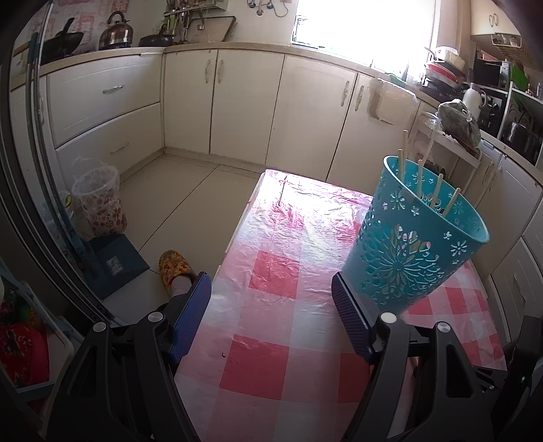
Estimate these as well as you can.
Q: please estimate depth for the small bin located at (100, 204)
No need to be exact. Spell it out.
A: twenty-three inches
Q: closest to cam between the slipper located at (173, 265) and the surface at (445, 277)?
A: the surface at (445, 277)
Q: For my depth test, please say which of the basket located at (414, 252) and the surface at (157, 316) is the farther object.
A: the basket located at (414, 252)
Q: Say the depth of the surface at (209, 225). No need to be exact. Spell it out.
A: thirty-six inches
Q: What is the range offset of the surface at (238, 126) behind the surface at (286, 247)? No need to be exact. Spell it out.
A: thirty-three inches
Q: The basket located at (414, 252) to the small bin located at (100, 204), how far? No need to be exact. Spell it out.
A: thirty-five inches
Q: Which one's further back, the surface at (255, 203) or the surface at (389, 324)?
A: the surface at (255, 203)
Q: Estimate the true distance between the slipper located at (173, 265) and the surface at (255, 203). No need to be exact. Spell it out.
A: eighteen inches
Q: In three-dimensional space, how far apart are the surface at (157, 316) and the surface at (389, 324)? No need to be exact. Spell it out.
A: four inches
